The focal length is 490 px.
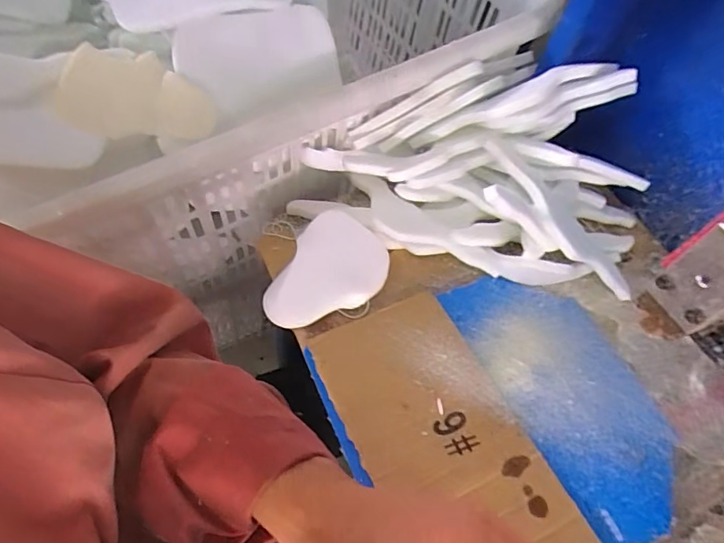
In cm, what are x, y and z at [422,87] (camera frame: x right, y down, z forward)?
(6.8, -20.9, 56.1)

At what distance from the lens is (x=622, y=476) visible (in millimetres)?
489

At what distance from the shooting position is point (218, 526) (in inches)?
11.44

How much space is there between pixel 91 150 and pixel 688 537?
667mm

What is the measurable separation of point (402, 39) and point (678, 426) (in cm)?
75.3

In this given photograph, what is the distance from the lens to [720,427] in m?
0.54

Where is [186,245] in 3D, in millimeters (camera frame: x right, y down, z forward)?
(-236, -35, 636)

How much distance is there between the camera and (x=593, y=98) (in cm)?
59.4

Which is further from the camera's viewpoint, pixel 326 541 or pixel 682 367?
pixel 682 367

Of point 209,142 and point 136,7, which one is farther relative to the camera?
point 136,7

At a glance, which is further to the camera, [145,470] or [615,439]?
[615,439]

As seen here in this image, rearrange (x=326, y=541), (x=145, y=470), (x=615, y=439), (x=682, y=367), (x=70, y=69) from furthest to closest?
(x=682, y=367) > (x=615, y=439) > (x=70, y=69) > (x=145, y=470) > (x=326, y=541)

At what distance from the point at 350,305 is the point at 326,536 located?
0.32m

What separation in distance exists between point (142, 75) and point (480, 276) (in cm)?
42.7

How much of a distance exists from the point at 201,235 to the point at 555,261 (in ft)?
1.40

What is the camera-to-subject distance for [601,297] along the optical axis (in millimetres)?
601

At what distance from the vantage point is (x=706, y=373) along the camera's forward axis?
0.57 metres

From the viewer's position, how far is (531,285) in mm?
587

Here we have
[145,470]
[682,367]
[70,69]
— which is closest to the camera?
[145,470]

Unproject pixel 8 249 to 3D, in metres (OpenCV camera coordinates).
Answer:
(-0.199, -0.013, 0.260)

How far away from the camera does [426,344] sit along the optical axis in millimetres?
526

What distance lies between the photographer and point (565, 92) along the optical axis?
574 millimetres

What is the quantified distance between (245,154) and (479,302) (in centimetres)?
30.9
